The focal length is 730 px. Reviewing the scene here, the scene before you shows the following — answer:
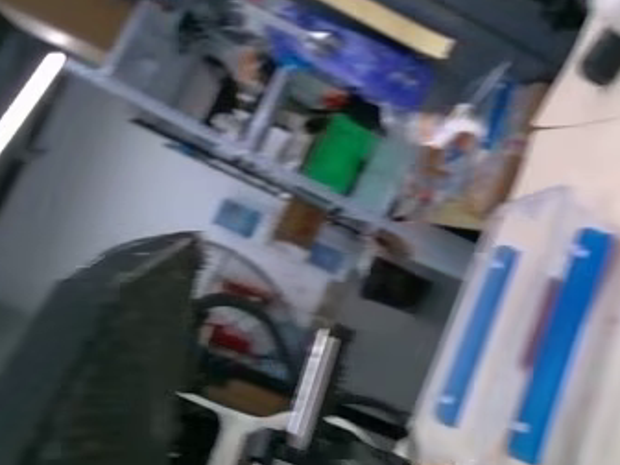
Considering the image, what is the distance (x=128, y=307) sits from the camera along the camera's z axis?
0.081 m

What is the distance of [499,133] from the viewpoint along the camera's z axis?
3.324 ft

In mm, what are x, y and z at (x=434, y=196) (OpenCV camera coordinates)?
(209, -60, 1206)

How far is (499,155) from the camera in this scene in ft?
3.258

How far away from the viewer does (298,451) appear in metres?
0.269

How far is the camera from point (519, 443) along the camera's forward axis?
0.437 m

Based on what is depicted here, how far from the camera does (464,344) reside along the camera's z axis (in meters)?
0.579

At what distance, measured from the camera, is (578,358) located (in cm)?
44.5

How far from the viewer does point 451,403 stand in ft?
1.859

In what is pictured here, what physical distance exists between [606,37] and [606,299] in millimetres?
286

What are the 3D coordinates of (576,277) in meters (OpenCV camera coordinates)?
(0.170, 0.029, 0.452)

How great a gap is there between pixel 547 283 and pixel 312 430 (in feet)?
0.813

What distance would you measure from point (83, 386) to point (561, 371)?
1.369 ft

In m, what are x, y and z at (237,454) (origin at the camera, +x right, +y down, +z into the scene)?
(-0.025, 0.080, 0.273)

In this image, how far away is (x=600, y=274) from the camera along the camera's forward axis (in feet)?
1.487

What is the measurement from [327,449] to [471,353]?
0.326 meters
